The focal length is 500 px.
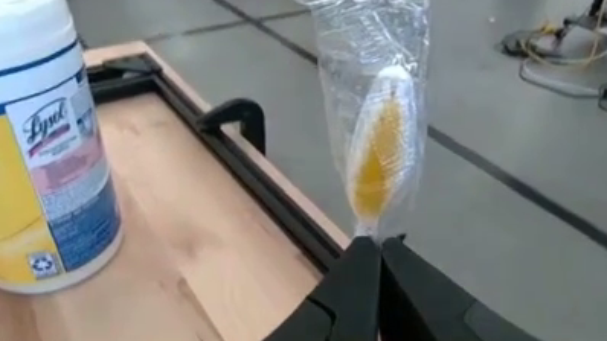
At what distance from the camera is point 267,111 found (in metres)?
2.382

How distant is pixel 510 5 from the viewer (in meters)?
3.785

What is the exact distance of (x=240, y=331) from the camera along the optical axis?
0.363 meters

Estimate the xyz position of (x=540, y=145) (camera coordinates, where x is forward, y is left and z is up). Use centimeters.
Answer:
(221.0, -108.5, 11.5)

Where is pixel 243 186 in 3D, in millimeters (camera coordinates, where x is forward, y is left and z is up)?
(499, 59, -16)

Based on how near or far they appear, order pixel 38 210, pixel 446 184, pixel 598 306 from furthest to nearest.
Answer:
1. pixel 446 184
2. pixel 598 306
3. pixel 38 210

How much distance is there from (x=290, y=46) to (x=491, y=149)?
1426 millimetres

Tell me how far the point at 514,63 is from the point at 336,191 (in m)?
1.703

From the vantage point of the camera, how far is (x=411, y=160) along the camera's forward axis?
0.358 ft

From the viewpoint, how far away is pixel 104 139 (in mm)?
563

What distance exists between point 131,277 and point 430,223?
1495mm

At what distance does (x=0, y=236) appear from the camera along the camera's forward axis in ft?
1.137

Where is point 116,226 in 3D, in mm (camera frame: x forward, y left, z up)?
(415, 153, -46)

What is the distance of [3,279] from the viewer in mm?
374

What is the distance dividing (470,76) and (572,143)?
730 millimetres

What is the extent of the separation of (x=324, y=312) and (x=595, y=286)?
176.4cm

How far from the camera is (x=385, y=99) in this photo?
10.7 centimetres

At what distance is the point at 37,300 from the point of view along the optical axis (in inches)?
15.01

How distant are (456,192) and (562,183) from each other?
0.465 meters

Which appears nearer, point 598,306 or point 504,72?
point 598,306

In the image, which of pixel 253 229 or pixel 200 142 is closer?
pixel 253 229

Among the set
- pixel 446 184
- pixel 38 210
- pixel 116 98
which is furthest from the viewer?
pixel 446 184

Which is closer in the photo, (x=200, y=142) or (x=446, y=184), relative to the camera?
(x=200, y=142)
